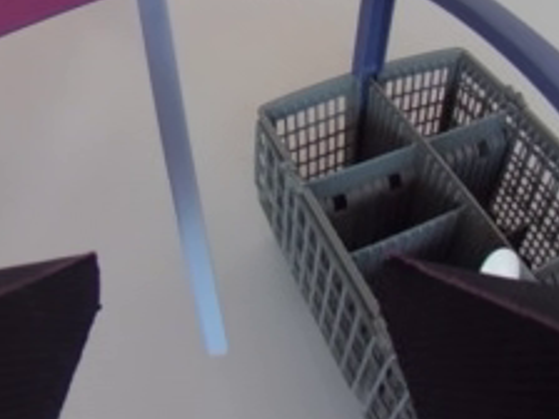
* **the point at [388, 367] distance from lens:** 24.4 cm
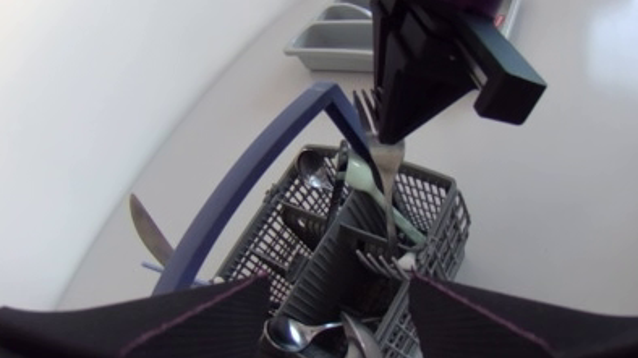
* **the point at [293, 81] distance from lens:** 64.5 cm
